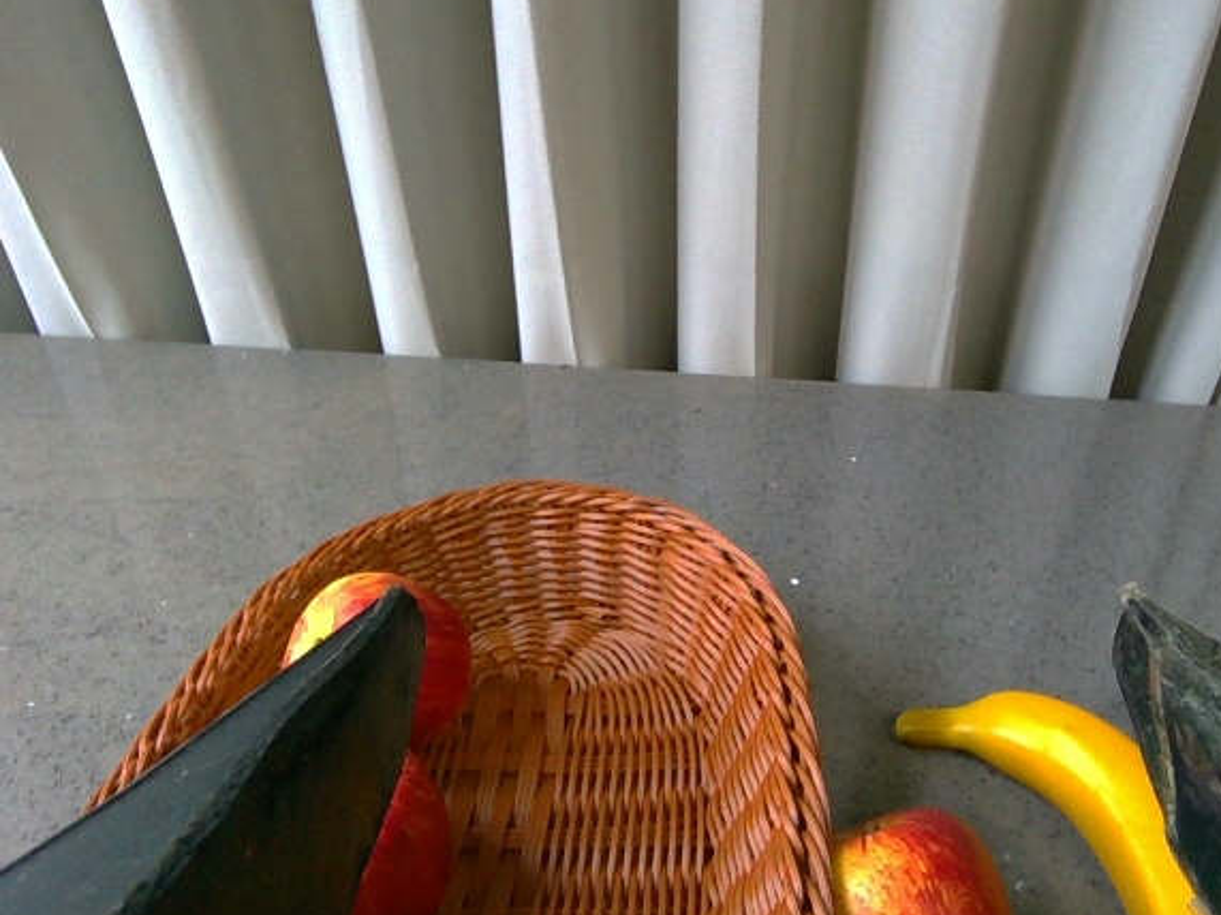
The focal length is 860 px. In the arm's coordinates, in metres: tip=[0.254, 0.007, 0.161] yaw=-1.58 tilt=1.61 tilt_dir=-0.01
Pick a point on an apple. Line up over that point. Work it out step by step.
Apple: pixel (918, 881)
Where the gripper would land: below the picture
Offset right in the picture ≈ 0.067 m
Offset up in the picture ≈ 0.083 m
Picture right, in the arm's axes = (cos(yaw), sin(yaw)) = (cos(-1.58), sin(-1.58)) = (-0.009, -1.000)
Picture up, in the arm's axes = (-sin(yaw), cos(yaw)) = (1.000, -0.009)
Move = offset right × picture right + offset up × picture up = 0.067 × (-0.009, -1.000) + 0.083 × (1.000, -0.009) = (0.082, -0.068) m
Target = tip + move = (0.254, 0.007) + (0.082, -0.068) = (0.336, -0.061) m
Distance to move = √(0.082² + (-0.068)²) = 0.107 m
Lined up before the move (within 0.02 m)? 0.107 ≥ 0.02, so no
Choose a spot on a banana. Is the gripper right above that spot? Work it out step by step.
Banana: pixel (1078, 789)
Where the gripper would land: below the picture
Offset right in the picture ≈ 0.156 m
Offset up in the picture ≈ 0.152 m
Picture right, in the arm's axes = (cos(yaw), sin(yaw)) = (cos(-1.58), sin(-1.58)) = (-0.009, -1.000)
Picture up, in the arm's axes = (-sin(yaw), cos(yaw)) = (1.000, -0.009)
Move = offset right × picture right + offset up × picture up = 0.156 × (-0.009, -1.000) + 0.152 × (1.000, -0.009) = (0.151, -0.157) m
Target = tip + move = (0.254, 0.007) + (0.151, -0.157) = (0.405, -0.150) m
Distance to move = √(0.151² + (-0.157)²) = 0.218 m
Lined up (within 0.02 m)? 0.218 ≥ 0.02, so no
